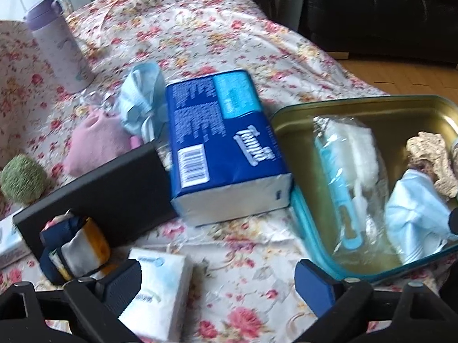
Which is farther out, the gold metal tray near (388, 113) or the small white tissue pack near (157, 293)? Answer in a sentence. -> For the gold metal tray near (388, 113) versus the small white tissue pack near (157, 293), the deeper object is the gold metal tray.
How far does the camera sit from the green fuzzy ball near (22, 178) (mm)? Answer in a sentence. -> Relative to the camera, the green fuzzy ball near (22, 178) sits at a depth of 302 millimeters.
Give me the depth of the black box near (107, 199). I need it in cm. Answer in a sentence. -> From the viewpoint of this photo, the black box near (107, 199) is 25.9 centimeters away.
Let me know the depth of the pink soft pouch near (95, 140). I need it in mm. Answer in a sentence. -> The pink soft pouch near (95, 140) sits 304 millimeters from the camera.
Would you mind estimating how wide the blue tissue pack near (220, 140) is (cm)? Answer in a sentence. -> The real width of the blue tissue pack near (220, 140) is roughly 9.2 centimeters.
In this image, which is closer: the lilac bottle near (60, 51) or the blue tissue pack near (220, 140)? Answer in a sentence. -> Comparing the lilac bottle near (60, 51) and the blue tissue pack near (220, 140), the smaller distance from the camera belongs to the blue tissue pack.
